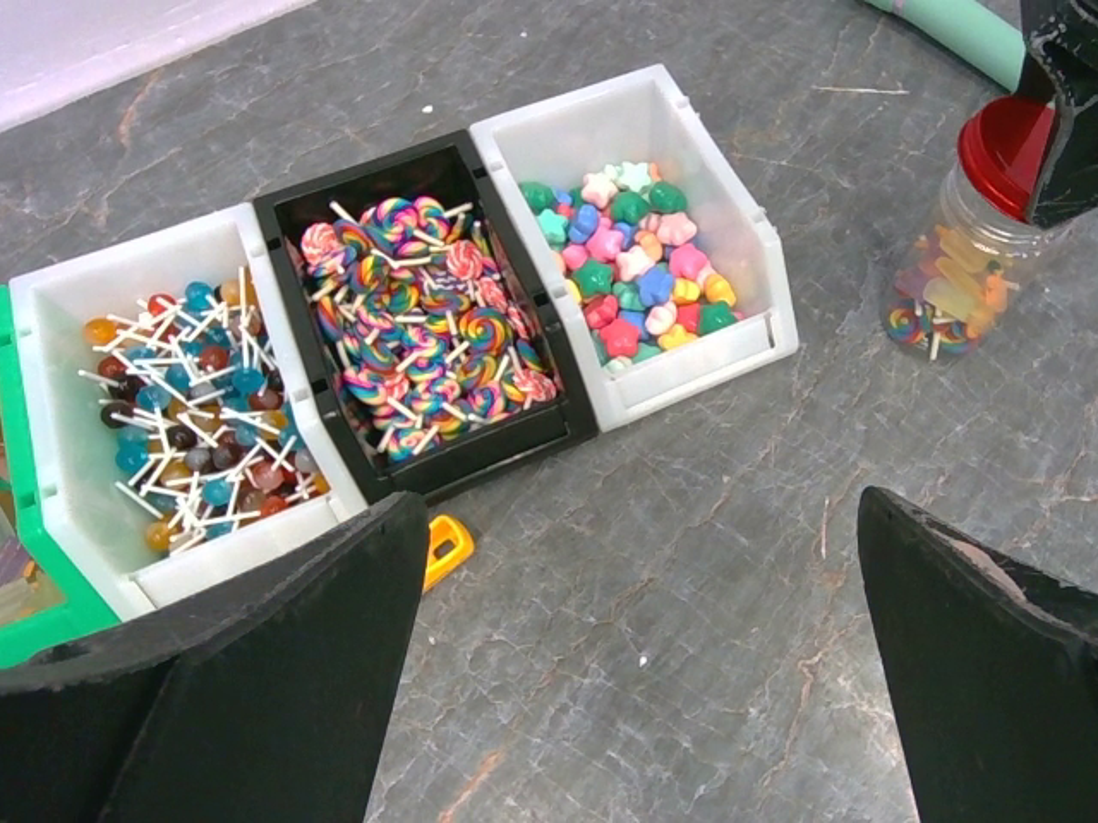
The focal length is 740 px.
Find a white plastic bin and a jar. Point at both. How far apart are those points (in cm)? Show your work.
White plastic bin: pixel (620, 120), depth ≈ 44.0 cm
Jar: pixel (973, 256), depth ≈ 36.6 cm
Offset across the image ≈ 20.2 cm
Depth offset = 44.0 − 36.6 = 7.4 cm
Distance = √(offset across the image² + depth offset²) = √(20.2² + 7.4²) = 21.5 cm
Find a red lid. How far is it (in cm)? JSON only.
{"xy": [1009, 129], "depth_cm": 32.6}
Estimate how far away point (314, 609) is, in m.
0.099
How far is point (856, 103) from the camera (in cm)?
52.7
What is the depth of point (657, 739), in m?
0.355
